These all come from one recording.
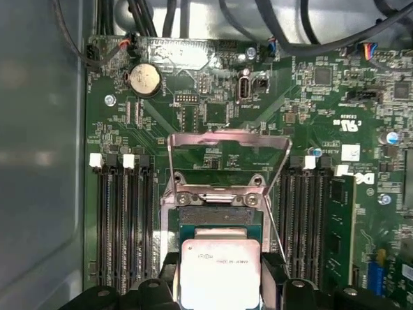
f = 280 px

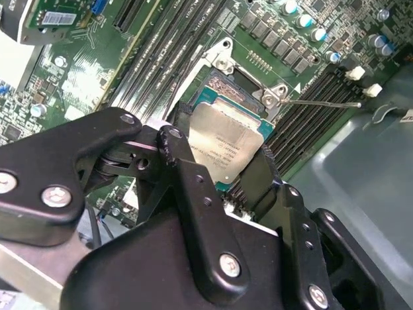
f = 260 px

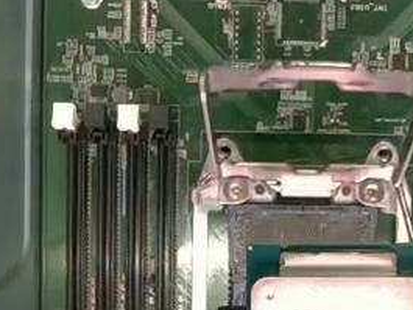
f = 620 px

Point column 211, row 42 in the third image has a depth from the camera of 8.5in.
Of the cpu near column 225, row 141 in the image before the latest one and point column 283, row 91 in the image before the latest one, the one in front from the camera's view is the cpu near column 225, row 141 in the image before the latest one.
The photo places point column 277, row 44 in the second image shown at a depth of 7.5in.
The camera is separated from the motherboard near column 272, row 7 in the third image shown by 8.4in.
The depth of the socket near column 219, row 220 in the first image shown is 6.3in.
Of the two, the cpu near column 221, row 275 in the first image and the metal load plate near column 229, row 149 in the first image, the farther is the metal load plate.
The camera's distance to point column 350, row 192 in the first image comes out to 6.6in.
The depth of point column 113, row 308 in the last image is 9.0in.
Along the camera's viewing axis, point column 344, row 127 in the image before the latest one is 8.9in out.
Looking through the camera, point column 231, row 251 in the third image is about 8.7in away.
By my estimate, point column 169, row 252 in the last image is 8.9in from the camera.
